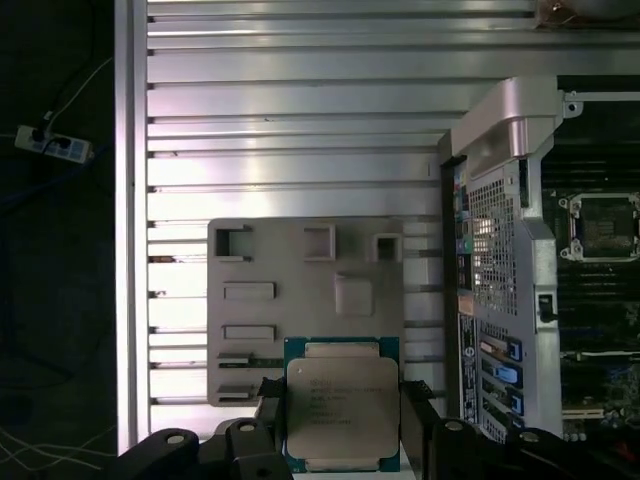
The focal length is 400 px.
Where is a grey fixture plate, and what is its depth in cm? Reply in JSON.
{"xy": [320, 300], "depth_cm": 43.9}
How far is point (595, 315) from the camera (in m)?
0.428
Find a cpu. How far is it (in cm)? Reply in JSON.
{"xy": [340, 401], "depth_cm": 14.5}
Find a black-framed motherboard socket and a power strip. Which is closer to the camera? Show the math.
Black-framed motherboard socket: at (605, 225), depth ≈ 43.0 cm
Power strip: at (53, 145), depth ≈ 124.4 cm
Comparison: 43.0 < 124.4
Answer: black-framed motherboard socket
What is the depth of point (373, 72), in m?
0.453
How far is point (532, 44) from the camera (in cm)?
45.5
